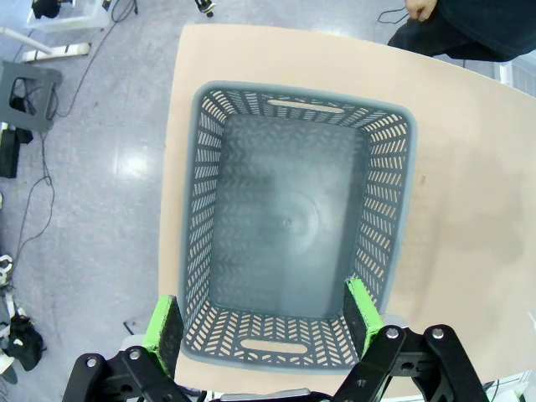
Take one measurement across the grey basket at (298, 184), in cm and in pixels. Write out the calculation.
Physical span: about 21.9 cm
Opposite edges: (185, 218), (400, 241)
Span in pixels = sqrt((400 - 185)^2 + (241 - 218)^2) = 216 px
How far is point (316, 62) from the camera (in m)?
0.384
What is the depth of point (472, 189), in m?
0.401
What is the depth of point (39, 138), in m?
1.282
